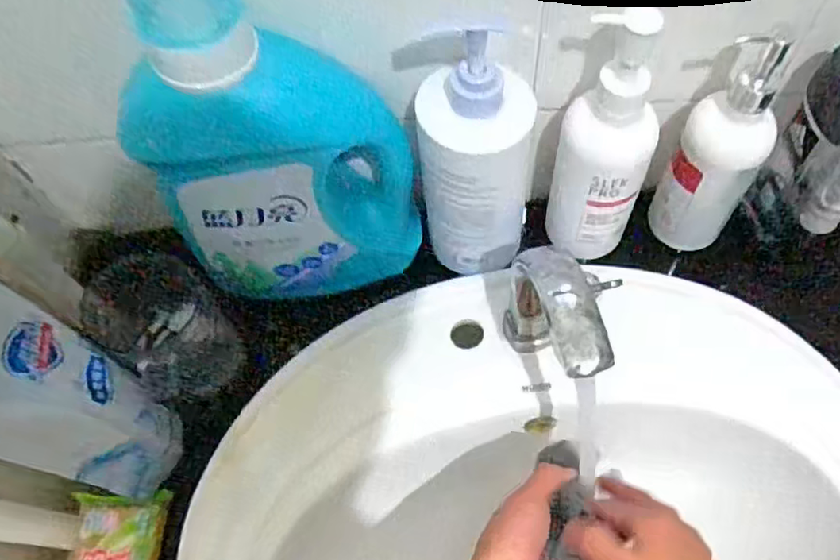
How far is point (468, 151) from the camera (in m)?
0.436
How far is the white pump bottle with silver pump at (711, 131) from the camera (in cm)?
49.8
